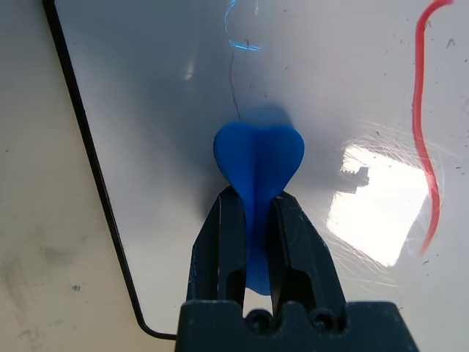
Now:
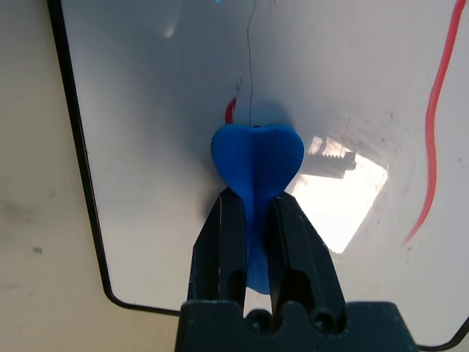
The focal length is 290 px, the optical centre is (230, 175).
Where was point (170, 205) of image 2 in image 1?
[185, 237]
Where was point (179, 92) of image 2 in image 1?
[179, 137]
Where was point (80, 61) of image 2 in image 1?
[95, 122]
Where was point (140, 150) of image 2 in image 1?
[152, 191]
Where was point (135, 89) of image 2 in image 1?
[142, 139]
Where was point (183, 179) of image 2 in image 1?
[194, 212]
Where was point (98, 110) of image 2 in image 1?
[114, 160]
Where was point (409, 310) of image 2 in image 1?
[442, 326]
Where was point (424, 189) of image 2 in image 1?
[428, 200]
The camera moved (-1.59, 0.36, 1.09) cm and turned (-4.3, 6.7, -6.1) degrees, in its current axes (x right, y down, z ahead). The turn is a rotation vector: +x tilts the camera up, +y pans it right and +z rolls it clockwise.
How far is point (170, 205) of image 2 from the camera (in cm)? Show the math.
Match in image 1: (185, 237)
Lens distortion: small
Corrected for the turn = (185, 237) rotated by (4.3, -6.7, 6.1) degrees = (145, 209)
Shift in x = 145 − 170 = -25 px
Pixels from centre = 145 − 230 = -85 px
Depth = (focal length × move right − pixels from centre × move ahead) / shift = (290 × (-1.59) − (-85) × 1.09) / (-25) = (-461.1 − (-92.65)) / (-25) = -368.45 / (-25) = 14.7 cm
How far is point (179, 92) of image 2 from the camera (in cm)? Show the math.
Match in image 1: (179, 137)
Lens distortion: small
Corrected for the turn = (179, 137) rotated by (4.3, -6.7, 6.1) degrees = (148, 106)
Shift in x = 148 − 179 = -31 px
Pixels from centre = 148 − 230 = -82 px
Depth = (focal length × move right − pixels from centre × move ahead) / shift = (290 × (-1.59) − (-82) × 1.09) / (-31) = (-461.1 − (-89.38)) / (-31) = -371.72 / (-31) = 12.0 cm
